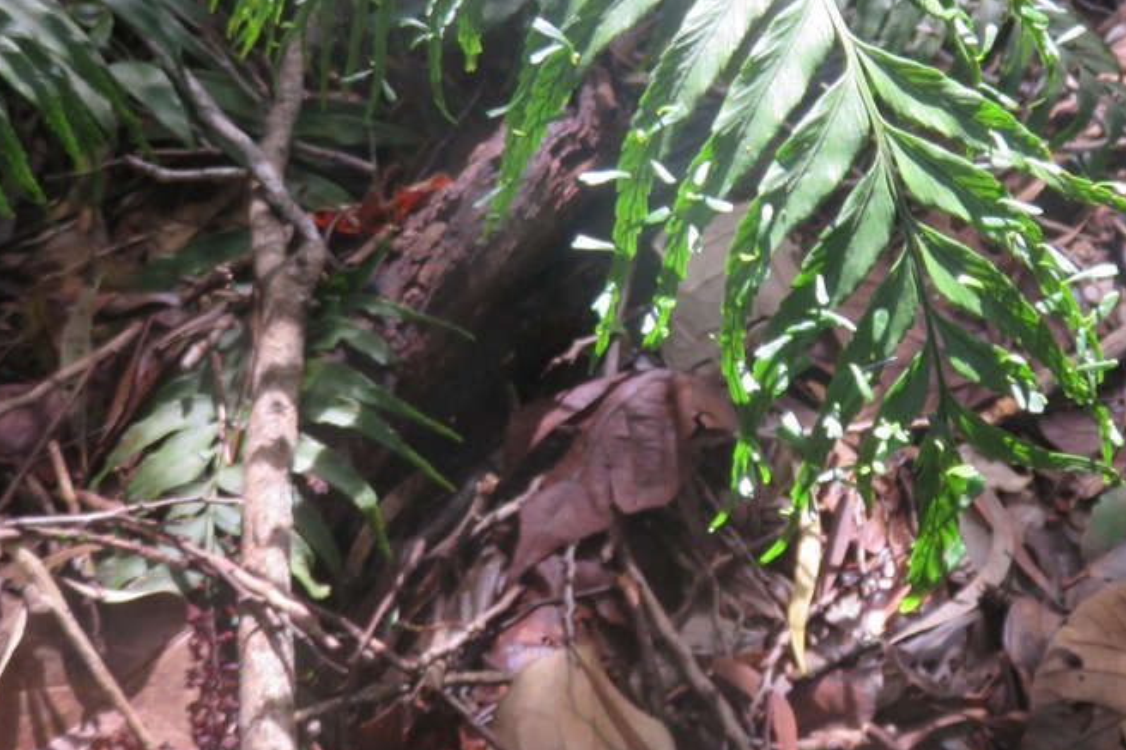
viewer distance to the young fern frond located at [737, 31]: 471 mm
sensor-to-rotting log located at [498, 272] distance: 670 mm
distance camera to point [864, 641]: 602 mm
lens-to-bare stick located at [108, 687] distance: 488 mm
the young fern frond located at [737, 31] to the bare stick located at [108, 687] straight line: 330 mm
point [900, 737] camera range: 578 mm
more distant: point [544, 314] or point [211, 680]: Point [544, 314]
